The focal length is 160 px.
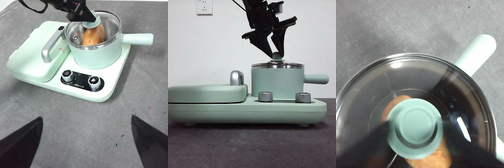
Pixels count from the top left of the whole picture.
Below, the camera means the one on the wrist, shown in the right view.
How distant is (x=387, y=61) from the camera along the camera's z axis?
0.555ft

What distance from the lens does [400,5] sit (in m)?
0.374

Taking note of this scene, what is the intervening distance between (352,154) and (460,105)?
0.121 metres

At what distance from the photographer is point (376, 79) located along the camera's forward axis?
174 millimetres

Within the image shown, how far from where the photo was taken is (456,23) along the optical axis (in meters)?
0.371

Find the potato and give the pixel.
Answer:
(393, 105)

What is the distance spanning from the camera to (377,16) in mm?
359

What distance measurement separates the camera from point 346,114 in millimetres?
164

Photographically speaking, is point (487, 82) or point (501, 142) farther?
point (487, 82)

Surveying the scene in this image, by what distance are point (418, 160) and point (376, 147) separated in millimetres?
59

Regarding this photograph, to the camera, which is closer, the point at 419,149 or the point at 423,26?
the point at 419,149

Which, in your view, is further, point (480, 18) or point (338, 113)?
point (480, 18)

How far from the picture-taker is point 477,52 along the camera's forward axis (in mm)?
210

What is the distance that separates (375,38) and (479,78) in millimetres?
234

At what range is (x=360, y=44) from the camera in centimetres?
33.6

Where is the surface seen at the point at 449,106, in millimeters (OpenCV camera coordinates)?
(32, 24, 175)

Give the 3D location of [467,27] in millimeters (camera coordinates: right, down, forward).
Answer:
(108, -129, 370)
